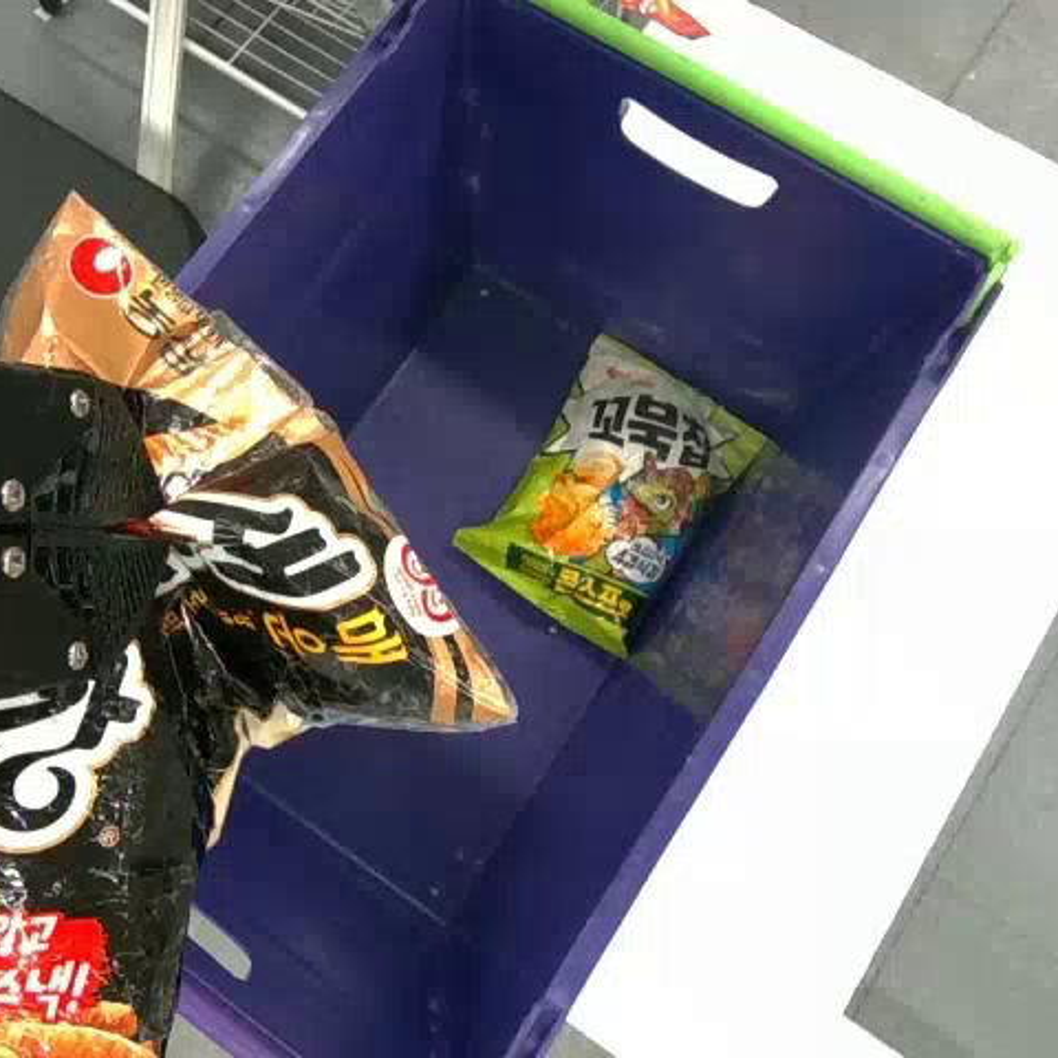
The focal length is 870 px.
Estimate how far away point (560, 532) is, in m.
0.380
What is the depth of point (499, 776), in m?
0.378
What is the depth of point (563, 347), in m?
0.415
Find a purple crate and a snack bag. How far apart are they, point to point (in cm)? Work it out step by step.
Purple crate: at (424, 891), depth ≈ 37.0 cm
Snack bag: at (589, 534), depth ≈ 37.7 cm
Gap across the image ≈ 16.9 cm
Depth gap = 37.7 - 37.0 = 0.7 cm
Total distance = √(gap across the image² + depth gap²) = √(16.9² + 0.7²) = 16.9 cm
